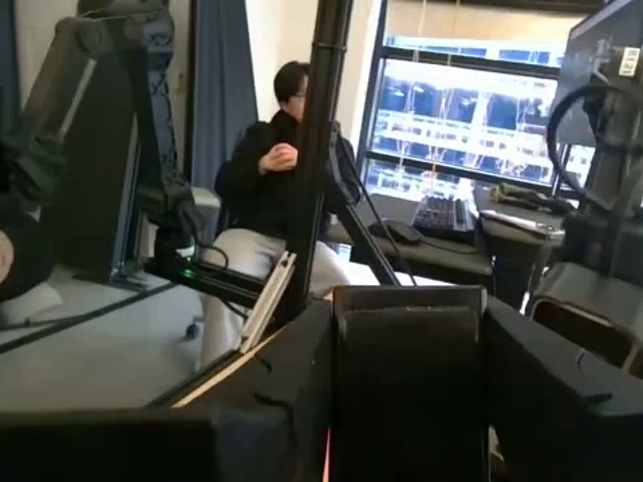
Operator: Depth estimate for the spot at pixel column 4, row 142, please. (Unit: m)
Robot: 0.529 m
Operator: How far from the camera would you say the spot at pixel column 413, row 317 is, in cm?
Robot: 9.2 cm
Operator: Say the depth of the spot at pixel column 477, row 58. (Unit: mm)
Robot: 3099 mm
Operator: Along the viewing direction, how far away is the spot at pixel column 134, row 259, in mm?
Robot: 2759 mm
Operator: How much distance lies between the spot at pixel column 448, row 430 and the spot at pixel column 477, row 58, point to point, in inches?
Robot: 138.1 in
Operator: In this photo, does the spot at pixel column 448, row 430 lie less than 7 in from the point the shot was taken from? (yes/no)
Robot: yes
